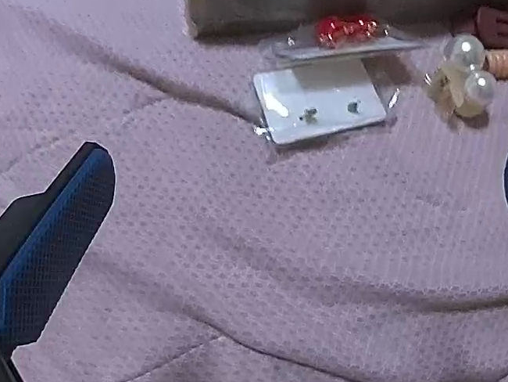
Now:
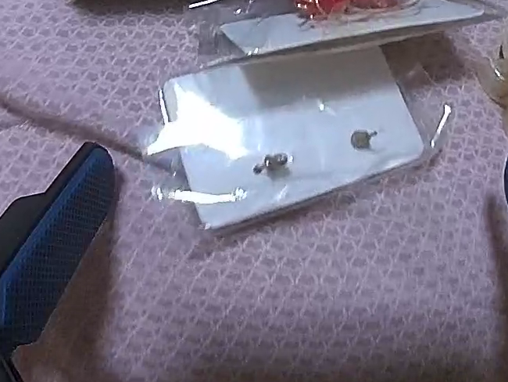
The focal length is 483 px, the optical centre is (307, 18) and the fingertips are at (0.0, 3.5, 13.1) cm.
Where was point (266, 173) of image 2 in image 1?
[305, 120]
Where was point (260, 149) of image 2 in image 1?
[302, 108]
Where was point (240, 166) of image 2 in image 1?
[292, 116]
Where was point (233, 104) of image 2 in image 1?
[288, 87]
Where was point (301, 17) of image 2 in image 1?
[321, 46]
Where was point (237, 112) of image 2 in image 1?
[290, 91]
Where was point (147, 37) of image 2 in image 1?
[238, 56]
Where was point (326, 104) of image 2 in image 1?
[334, 88]
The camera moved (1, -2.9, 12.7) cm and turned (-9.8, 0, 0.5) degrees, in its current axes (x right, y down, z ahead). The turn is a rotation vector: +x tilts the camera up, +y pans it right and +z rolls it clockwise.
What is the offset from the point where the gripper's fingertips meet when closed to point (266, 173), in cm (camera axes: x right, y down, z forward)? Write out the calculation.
Same point in image 1: (305, 120)
Lens distortion: small
With the camera's turn undone = (305, 120) rotated by (9.8, 0, -0.5) degrees = (306, 36)
Disparity in y = 36 - 173 = -137 px
Pixels from centre = 36 - 18 = 18 px
Depth = (focal length * move down - pixels from centre * move ahead) / disparity = (483 * (-2.9) - 18 * 12.7) / (-137) = (-1400.7 - 228.6) / (-137) = -1629.3 / (-137) = 11.9 cm
Right of the camera ≈ -1.1 cm
Down from the camera ≈ 4.0 cm
Offset = (right, down, depth) - fingertips = (-1.1, 4.0, 11.9) - (0.0, 3.5, 13.1) = (-1.1, 0.5, -1.2) cm
Between the fingers? yes
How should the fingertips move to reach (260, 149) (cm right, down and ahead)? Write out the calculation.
Same point in image 1: (302, 108)
Lens distortion: small
With the camera's turn undone = (302, 108) rotated by (9.8, 0, -0.5) degrees = (302, 24)
Disparity in y = 24 - 149 = -125 px
Pixels from centre = 24 - 18 = 6 px
Depth = (focal length * move down - pixels from centre * move ahead) / disparity = (483 * (-2.9) - 6 * 12.7) / (-125) = (-1400.7 - 76.2) / (-125) = -1476.9 / (-125) = 11.8 cm
Right of the camera = (x - centre x) * depth / focal length = (260 - 307) * 11.8 / 483 = -1.1 cm
Down from the camera = (y - centre y) * depth / focal length = (149 - 18) * 11.8 / 483 = 3.2 cm
Offset = (right, down, depth) - fingertips = (-1.1, 3.2, 11.8) - (0.0, 3.5, 13.1) = (-1.1, -0.3, -1.3) cm
Between the fingers? yes
